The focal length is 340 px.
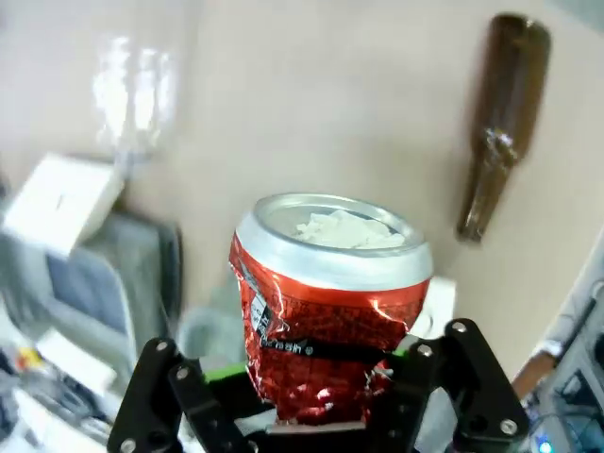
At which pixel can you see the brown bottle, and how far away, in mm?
(496, 122), 224 mm

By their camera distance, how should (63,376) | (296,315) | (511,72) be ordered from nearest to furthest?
(296,315), (511,72), (63,376)

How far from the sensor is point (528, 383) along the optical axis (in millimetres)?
1165

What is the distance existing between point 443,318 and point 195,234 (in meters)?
0.257

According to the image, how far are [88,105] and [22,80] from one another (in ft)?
0.524

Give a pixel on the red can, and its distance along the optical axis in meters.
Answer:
(322,320), 0.091 meters

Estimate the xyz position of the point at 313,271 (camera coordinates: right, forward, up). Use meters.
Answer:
(0.003, 0.089, -0.010)

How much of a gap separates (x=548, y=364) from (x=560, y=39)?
149.1 centimetres

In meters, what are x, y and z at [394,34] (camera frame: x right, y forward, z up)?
(0.077, 0.249, 0.167)

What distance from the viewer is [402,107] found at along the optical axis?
27.1 centimetres

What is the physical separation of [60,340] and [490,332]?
0.564 m

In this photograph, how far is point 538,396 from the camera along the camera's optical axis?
46.74 inches

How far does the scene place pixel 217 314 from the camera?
263 millimetres

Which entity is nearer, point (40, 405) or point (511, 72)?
point (511, 72)

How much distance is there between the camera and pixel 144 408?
86 mm

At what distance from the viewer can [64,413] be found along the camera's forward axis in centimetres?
78.7

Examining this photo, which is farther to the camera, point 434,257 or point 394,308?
point 434,257

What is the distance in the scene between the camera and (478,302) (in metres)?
0.320

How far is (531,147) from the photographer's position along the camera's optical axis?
25.7 cm
